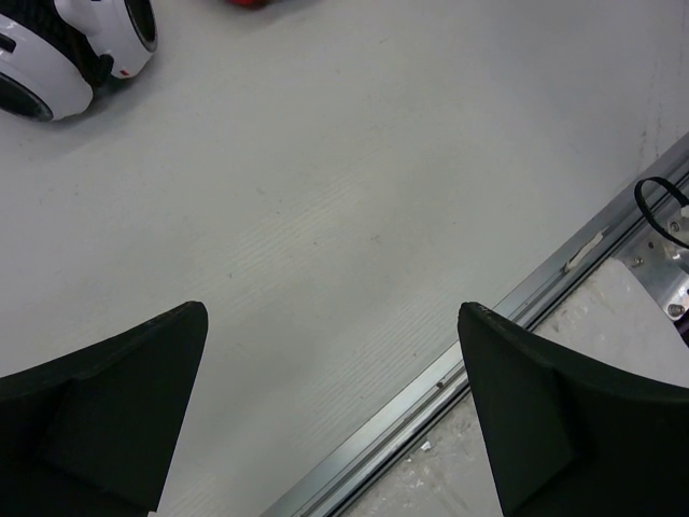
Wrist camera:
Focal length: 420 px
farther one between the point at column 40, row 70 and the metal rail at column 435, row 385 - The metal rail at column 435, row 385
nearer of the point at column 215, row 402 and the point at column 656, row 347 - The point at column 215, row 402
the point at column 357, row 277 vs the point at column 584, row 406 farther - The point at column 357, row 277
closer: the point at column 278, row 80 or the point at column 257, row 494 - The point at column 257, row 494
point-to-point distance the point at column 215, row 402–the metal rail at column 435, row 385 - 0.180 m
